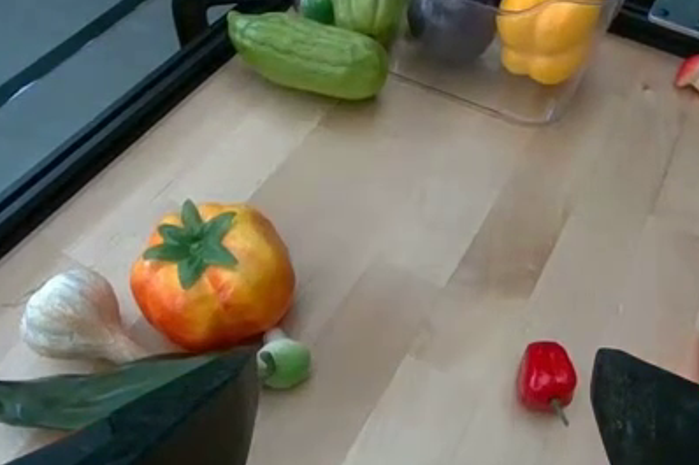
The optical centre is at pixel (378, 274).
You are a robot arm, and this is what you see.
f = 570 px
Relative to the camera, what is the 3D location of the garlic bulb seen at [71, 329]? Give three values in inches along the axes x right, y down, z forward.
(-6.0, 1.1, 11.0)
